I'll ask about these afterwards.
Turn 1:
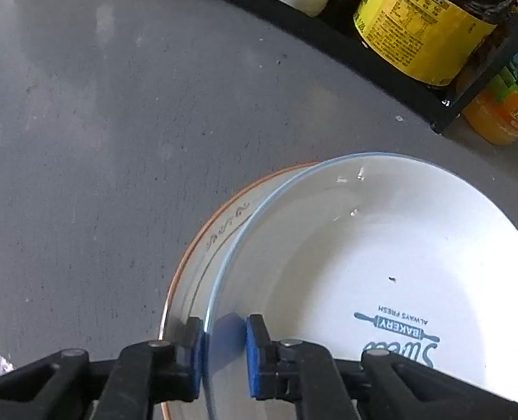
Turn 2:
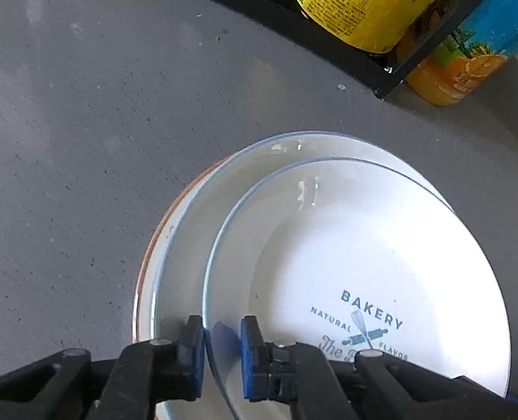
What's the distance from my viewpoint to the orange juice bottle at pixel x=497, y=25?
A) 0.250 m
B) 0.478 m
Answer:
A
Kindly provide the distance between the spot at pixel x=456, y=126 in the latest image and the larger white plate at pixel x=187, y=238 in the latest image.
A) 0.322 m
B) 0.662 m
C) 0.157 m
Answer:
A
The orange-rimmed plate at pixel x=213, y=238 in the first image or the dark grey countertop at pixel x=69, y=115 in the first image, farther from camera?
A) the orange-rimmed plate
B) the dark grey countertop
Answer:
B
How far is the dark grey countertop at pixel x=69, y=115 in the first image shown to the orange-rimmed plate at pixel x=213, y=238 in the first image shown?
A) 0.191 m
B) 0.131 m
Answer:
B
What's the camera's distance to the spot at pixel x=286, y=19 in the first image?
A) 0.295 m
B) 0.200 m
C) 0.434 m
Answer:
A
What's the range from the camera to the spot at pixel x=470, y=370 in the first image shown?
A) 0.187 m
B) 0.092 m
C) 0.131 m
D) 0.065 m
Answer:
A
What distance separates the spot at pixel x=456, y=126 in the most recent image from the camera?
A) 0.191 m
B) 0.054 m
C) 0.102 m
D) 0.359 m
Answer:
D
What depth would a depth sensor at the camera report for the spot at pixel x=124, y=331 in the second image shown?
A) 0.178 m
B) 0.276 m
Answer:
A
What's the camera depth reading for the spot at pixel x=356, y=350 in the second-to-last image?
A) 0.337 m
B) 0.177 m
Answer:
B
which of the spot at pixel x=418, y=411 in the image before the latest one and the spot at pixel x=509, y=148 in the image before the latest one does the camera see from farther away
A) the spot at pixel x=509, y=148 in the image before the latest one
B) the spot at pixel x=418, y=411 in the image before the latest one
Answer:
A
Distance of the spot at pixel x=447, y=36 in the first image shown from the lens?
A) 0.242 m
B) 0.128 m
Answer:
A
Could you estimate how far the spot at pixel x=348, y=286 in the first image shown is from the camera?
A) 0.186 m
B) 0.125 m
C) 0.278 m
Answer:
A
